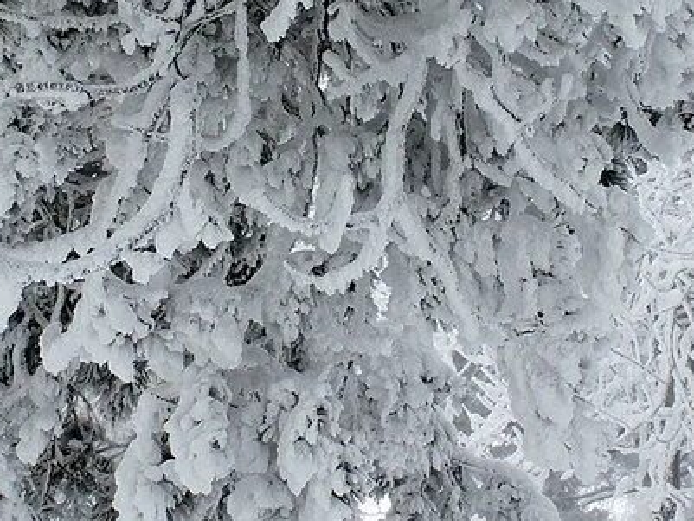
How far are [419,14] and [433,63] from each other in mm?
143

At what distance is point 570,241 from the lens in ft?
9.49

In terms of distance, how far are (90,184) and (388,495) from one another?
1.66 metres

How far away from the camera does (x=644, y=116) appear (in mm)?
2914

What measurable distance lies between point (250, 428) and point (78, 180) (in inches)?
40.1

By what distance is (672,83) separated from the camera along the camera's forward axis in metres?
2.54

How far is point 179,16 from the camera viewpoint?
7.93 feet

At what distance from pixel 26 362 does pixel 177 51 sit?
72.8 inches

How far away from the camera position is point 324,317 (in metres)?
3.39

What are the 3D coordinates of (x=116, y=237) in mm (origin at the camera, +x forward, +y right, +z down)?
(2310, -506, -51)

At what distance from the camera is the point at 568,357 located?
2.85 metres

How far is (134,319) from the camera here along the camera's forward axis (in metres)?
2.80

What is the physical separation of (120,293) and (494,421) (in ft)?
29.5

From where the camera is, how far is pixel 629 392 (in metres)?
11.5

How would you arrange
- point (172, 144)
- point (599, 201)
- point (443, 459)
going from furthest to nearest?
point (443, 459), point (599, 201), point (172, 144)

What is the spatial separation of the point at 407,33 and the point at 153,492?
158 cm

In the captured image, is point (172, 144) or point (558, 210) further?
point (558, 210)

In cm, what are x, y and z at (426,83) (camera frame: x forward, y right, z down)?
(283, 21, -48)

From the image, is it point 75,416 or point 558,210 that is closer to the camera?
point 558,210

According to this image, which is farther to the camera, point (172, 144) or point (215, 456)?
point (215, 456)

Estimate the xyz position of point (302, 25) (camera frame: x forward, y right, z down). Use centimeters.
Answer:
(297, -13, -68)

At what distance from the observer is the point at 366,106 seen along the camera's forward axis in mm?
2845

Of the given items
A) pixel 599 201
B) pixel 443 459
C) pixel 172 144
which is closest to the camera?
pixel 172 144
